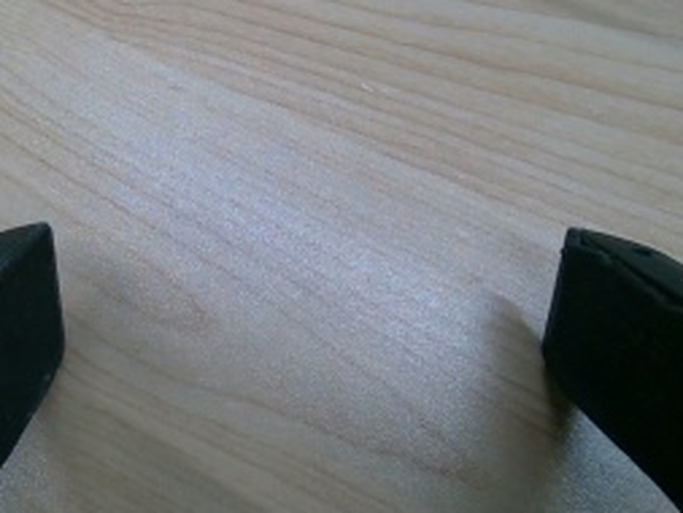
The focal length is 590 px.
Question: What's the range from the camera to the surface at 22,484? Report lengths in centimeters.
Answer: It's about 8.5 centimeters away.

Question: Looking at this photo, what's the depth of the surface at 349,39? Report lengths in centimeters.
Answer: Approximately 13.2 centimeters.

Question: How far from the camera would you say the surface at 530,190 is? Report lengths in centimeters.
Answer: 12.1 centimeters or so.

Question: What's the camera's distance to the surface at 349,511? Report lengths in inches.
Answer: Its depth is about 3.6 inches.

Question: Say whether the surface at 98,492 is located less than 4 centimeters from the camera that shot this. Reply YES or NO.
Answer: NO

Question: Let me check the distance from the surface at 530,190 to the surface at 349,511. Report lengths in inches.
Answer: About 2.7 inches apart.

